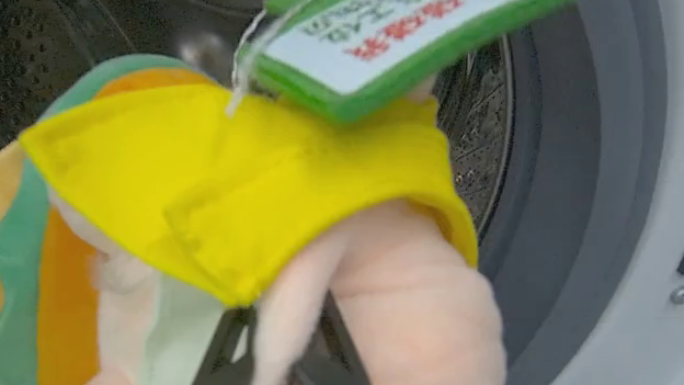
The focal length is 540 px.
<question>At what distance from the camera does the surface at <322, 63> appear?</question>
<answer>It's about 0.096 m away.</answer>
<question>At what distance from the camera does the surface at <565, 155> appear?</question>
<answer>It's about 0.220 m away.</answer>
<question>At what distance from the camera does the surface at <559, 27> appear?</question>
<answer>It's about 0.192 m away.</answer>
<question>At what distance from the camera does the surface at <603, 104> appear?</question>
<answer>It's about 0.195 m away.</answer>
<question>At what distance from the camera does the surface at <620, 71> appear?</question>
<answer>It's about 0.191 m away.</answer>
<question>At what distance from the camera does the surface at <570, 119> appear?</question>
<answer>It's about 0.211 m away.</answer>
